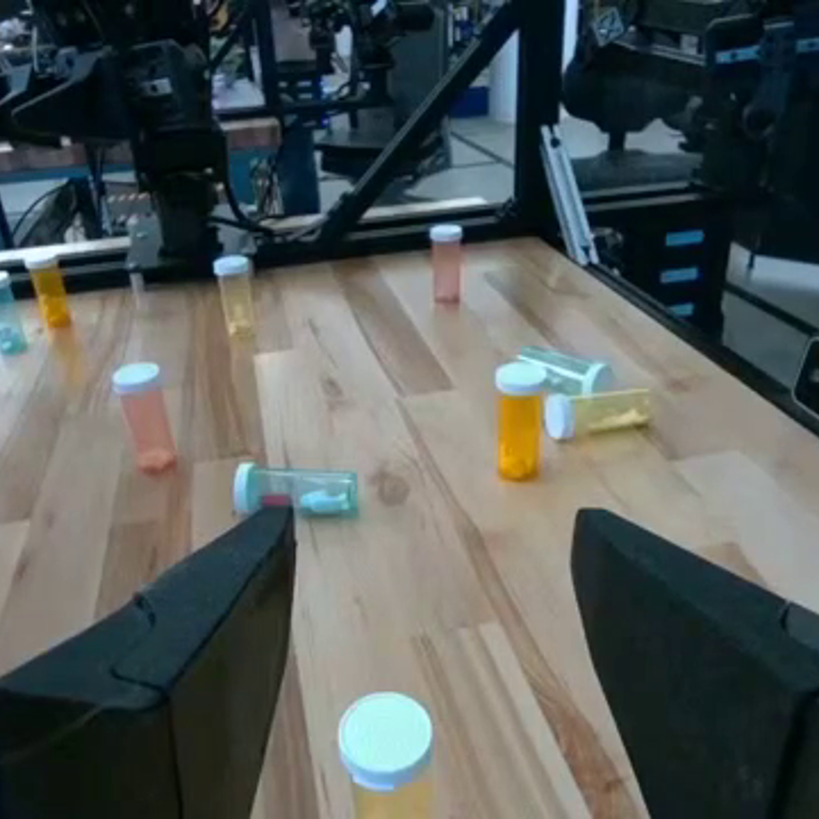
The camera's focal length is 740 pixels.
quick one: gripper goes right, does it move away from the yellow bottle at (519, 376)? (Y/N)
N

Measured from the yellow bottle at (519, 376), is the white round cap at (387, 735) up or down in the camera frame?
down

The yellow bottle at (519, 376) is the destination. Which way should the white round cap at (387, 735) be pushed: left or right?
right

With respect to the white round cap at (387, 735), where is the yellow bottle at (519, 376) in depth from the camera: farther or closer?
farther

